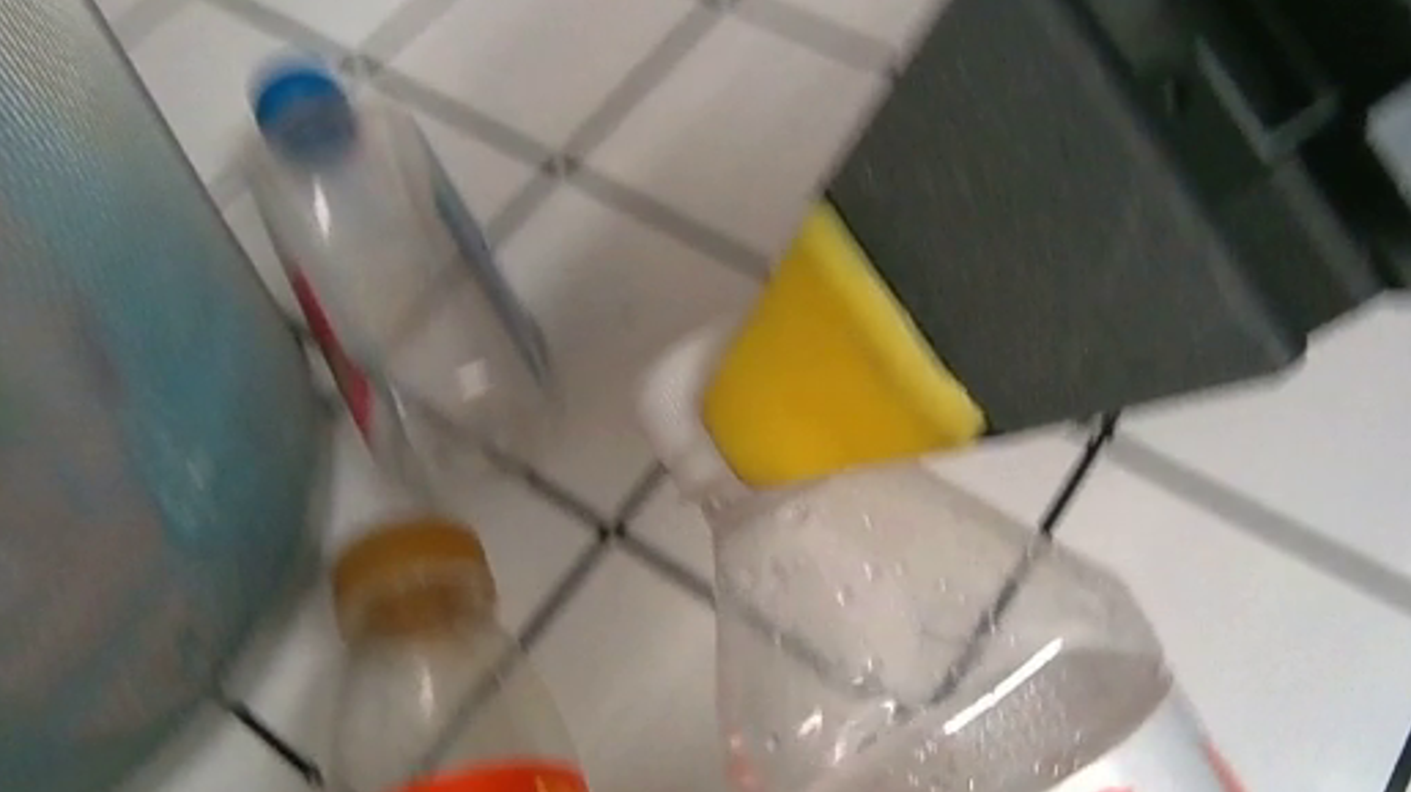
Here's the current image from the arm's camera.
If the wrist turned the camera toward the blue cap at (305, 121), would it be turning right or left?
Left.
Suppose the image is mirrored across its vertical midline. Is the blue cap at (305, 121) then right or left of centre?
Right.
